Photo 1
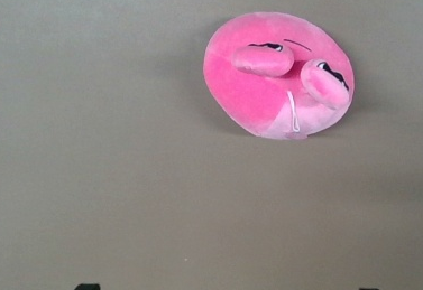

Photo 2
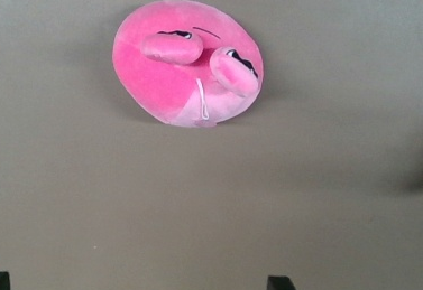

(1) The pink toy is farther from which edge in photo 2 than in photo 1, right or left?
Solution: right
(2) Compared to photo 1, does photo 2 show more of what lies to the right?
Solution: yes
